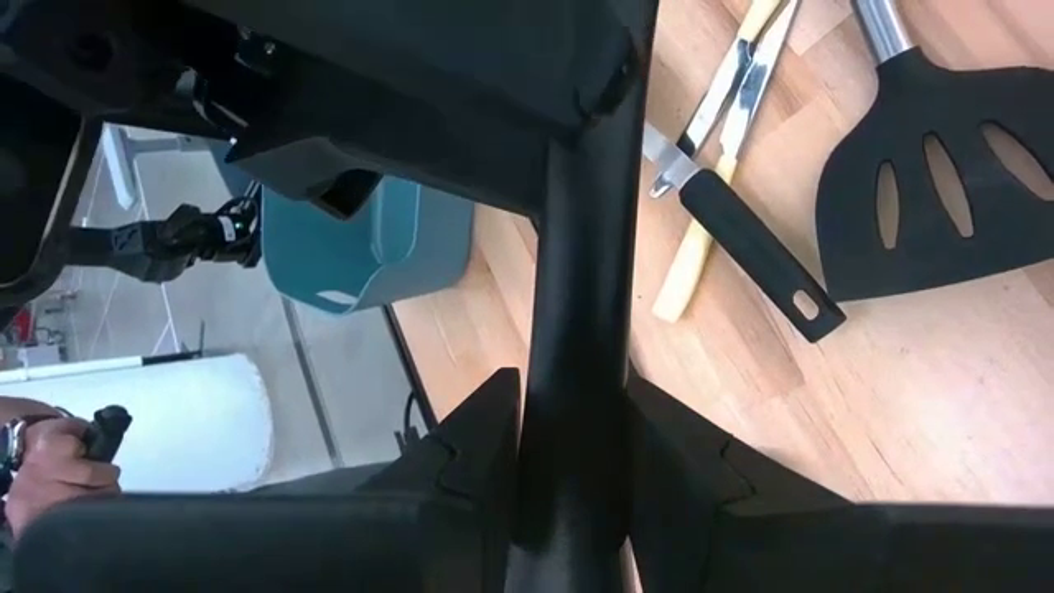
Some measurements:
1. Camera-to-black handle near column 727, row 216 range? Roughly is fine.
31 cm
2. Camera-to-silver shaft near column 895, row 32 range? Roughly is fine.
26 cm
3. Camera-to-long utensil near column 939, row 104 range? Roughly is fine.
26 cm
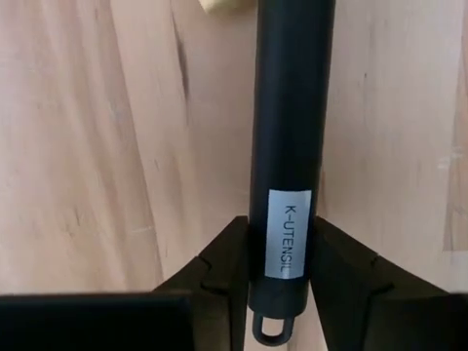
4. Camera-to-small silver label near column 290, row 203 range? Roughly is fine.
9 cm
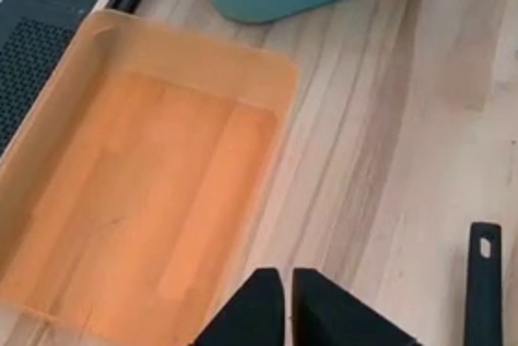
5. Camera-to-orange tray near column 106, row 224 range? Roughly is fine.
49 cm
